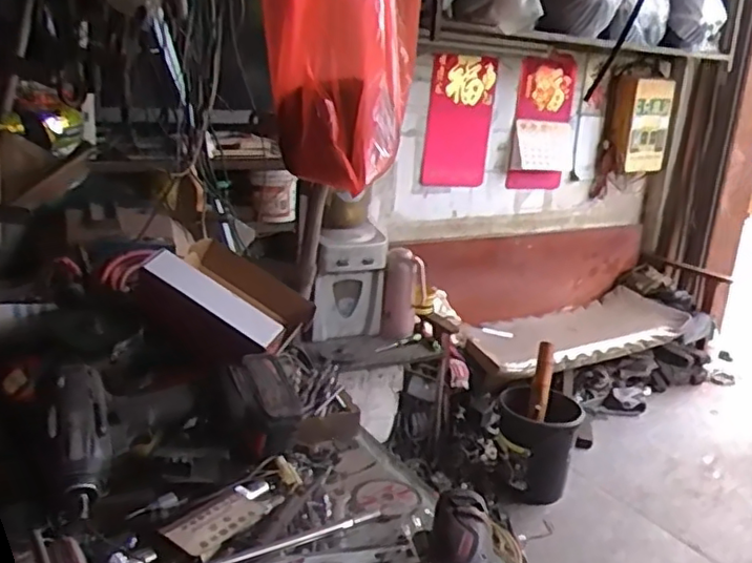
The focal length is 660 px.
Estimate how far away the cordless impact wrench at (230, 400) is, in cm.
70.1
